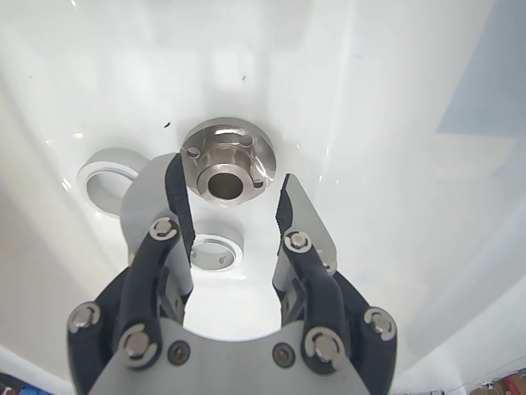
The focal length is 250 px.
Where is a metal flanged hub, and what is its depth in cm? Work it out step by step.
Pixel: (229, 170)
Opposite edges: (219, 117), (238, 205)
Apparent size = √((238 − 219)² + (205 − 117)²) = 90 px
Actual size ≈ 4.7 cm
Depth = focal length × actual size ÷ apparent size = 250 × 4.7 ÷ 90 = 13.1 cm
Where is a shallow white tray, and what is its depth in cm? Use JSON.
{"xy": [37, 34], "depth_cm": 11.1}
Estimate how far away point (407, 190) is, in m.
0.158
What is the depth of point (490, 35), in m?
0.099
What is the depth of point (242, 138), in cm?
12.5
